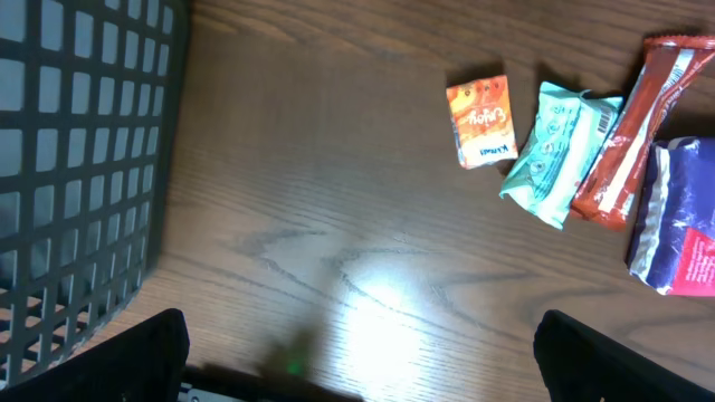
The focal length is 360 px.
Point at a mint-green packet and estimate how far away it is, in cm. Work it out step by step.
Location: (574, 122)
Edge pixels: (535, 215), (582, 93)
Span in pixels = √((582 - 535)² + (215 - 93)²) = 131 px
Physical span ≈ 11.2 cm
Distance from the camera = focal length · physical span / span in pixels = 360 · 11.2 / 131 = 30.8 cm
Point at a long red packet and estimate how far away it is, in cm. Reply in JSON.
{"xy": [678, 55], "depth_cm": 29.7}
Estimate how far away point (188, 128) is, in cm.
38.3
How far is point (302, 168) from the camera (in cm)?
37.7
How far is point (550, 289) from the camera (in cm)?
37.2
